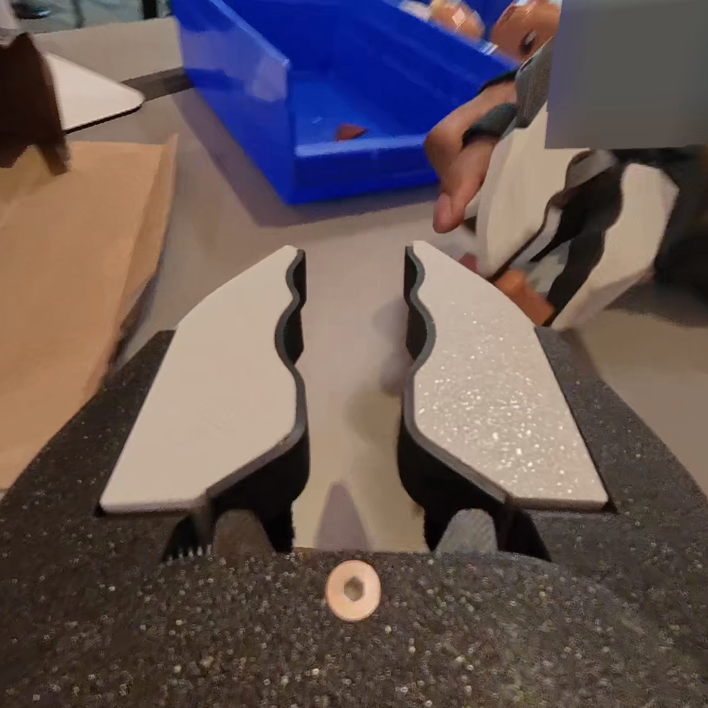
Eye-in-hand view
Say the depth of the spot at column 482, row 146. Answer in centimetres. Maybe 17.9cm.
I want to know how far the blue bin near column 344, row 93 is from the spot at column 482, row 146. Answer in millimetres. Somewhere around 382mm.
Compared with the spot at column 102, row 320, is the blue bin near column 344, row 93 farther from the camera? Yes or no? Yes.
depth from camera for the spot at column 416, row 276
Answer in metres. About 0.111m.
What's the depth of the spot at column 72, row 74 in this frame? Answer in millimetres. The camera is 388mm from the spot at column 72, row 74.
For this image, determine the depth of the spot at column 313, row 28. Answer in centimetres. Roughly 47.1cm.
